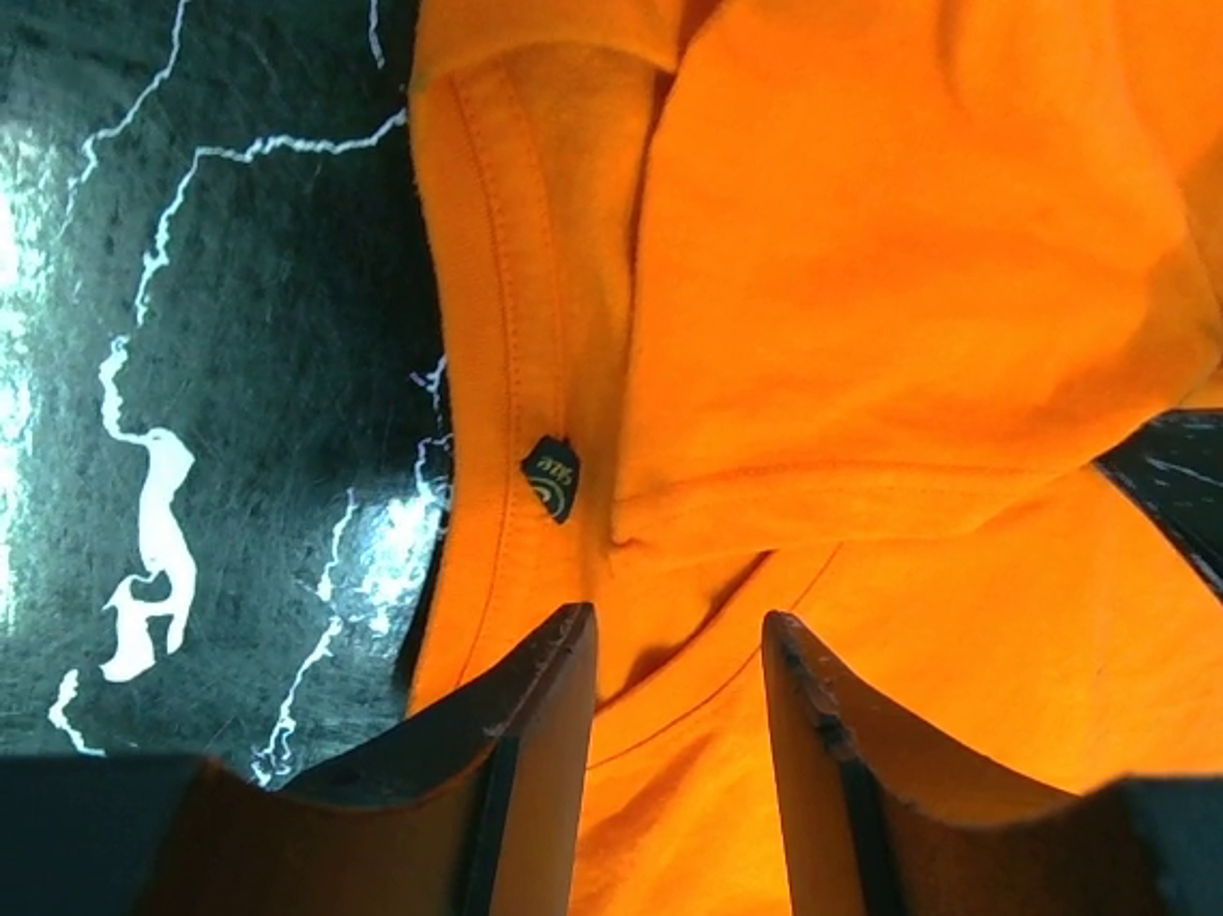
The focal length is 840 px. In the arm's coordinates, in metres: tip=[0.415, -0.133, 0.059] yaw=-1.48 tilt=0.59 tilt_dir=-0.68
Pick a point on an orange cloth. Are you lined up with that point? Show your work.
Orange cloth: pixel (837, 273)
Going straight down, the gripper lands at: (619, 557)
Offset right in the picture ≈ 0.053 m
Offset up in the picture ≈ 0.053 m
Picture right, in the arm's axes = (cos(yaw), sin(yaw)) = (cos(-1.48), sin(-1.48)) = (0.091, -0.996)
Picture up, in the arm's axes = (-sin(yaw), cos(yaw)) = (0.996, 0.091)
Move = offset right * picture right + offset up * picture up = 0.053 * (0.091, -0.996) + 0.053 * (0.996, 0.091) = (0.058, -0.048) m
Target = tip + move = (0.415, -0.133) + (0.058, -0.048) = (0.473, -0.181) m
Length of the move = sqrt(0.058^2 + (-0.048)^2) = 0.075 m
Lined up (within 0.02 m)? 0.075 >= 0.02, so no
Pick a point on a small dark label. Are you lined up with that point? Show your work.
Small dark label: pixel (550, 466)
Going straight down, the gripper lands at: (619, 557)
Offset right in the picture ≈ -0.011 m
Offset up in the picture ≈ 0.020 m
Picture right, in the arm's axes = (cos(yaw), sin(yaw)) = (cos(-1.48), sin(-1.48)) = (0.091, -0.996)
Picture up, in the arm's axes = (-sin(yaw), cos(yaw)) = (0.996, 0.091)
Move = offset right * picture right + offset up * picture up = -0.011 * (0.091, -0.996) + 0.020 * (0.996, 0.091) = (0.019, 0.013) m
Target = tip + move = (0.415, -0.133) + (0.019, 0.013) = (0.434, -0.120) m
Length of the move = sqrt(0.019^2 + 0.013^2) = 0.023 m
Lined up (within 0.02 m)? 0.023 >= 0.02, so no
